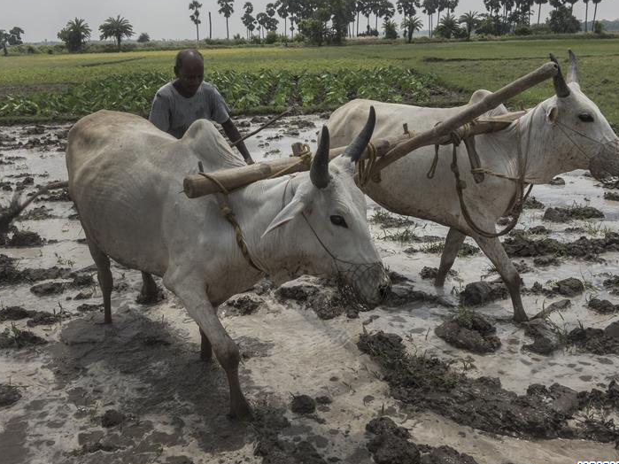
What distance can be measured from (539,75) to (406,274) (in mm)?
3064

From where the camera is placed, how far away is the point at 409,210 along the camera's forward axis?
5.71 metres

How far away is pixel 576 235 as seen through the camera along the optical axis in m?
7.48

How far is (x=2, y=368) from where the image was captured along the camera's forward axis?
15.4 ft

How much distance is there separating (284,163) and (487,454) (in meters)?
2.35

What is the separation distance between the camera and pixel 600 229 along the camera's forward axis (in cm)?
761

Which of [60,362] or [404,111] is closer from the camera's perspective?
[60,362]

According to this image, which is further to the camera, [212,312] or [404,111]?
[404,111]

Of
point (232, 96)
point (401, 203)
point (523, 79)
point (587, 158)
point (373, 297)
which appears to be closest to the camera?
point (373, 297)

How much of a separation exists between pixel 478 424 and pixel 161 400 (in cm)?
232

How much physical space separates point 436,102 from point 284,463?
1820 cm

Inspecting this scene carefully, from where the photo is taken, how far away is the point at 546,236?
747 centimetres

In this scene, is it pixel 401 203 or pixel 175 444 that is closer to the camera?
pixel 175 444

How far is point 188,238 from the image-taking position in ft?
12.6

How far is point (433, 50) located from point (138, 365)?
5241cm

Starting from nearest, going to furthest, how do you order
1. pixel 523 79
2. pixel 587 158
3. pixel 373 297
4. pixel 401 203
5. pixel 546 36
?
pixel 373 297
pixel 523 79
pixel 587 158
pixel 401 203
pixel 546 36

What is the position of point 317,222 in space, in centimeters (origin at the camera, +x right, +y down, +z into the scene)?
(5, -6, 339)

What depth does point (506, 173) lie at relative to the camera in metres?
5.10

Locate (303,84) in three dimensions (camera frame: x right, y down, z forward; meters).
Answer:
(-0.27, -6.61, 24.83)

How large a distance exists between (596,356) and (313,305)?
261 centimetres

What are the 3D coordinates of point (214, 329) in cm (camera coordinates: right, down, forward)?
(-63, 66, 375)

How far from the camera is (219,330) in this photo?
12.3 feet

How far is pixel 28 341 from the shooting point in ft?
16.6
